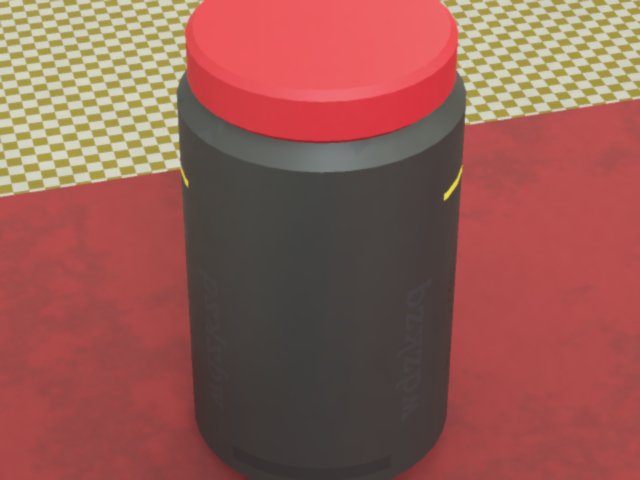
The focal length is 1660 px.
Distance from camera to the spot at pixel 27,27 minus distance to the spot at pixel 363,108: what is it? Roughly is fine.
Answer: ~211 centimeters
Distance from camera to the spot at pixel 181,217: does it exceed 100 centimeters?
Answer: no
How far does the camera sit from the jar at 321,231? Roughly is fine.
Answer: ~41 centimeters
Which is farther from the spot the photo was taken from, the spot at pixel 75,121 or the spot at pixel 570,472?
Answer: the spot at pixel 75,121
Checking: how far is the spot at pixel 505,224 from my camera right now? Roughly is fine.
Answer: ~58 centimeters
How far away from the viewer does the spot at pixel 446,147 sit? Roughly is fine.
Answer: ~42 centimeters
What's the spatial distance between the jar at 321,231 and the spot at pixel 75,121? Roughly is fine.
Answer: ~191 centimeters
